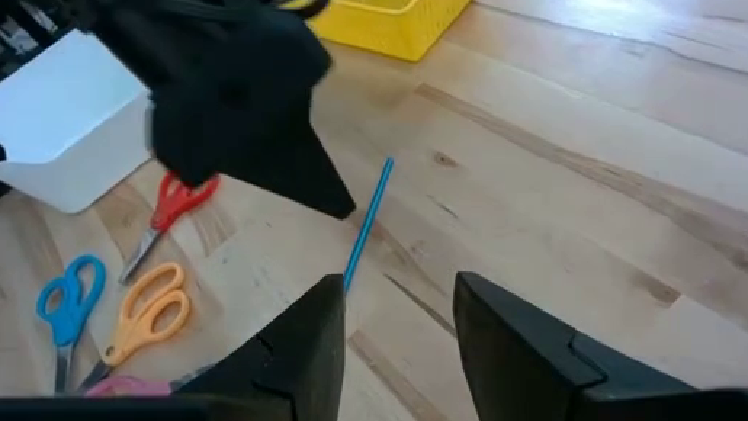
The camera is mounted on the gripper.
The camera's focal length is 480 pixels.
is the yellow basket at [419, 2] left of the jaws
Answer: No
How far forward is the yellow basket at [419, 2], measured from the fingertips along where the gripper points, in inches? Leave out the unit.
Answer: 10.7
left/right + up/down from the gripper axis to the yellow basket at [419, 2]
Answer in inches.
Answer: right by 1.1 / up by 3.2
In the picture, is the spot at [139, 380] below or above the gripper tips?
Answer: Below
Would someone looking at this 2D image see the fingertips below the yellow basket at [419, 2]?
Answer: Yes
